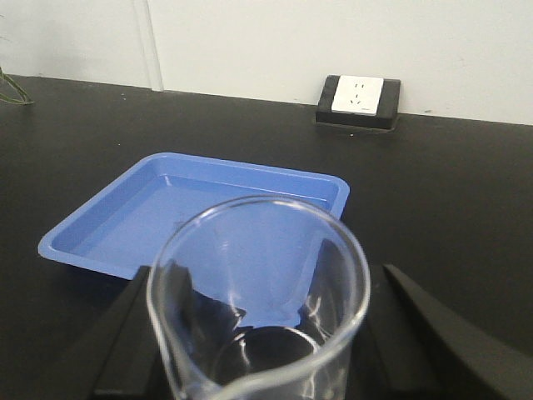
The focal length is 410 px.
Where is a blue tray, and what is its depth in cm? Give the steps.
Location: (117, 232)
Edges: (38, 247), (297, 170)
Apparent size = √((297 - 38)² + (247 - 170)²) = 270 px
Physical size ≈ 34.1 cm
Depth = focal length · physical size / apparent size = 410 · 34.1 / 270 = 51.8 cm
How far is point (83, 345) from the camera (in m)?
0.083
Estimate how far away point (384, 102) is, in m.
0.782
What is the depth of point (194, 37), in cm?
92.2
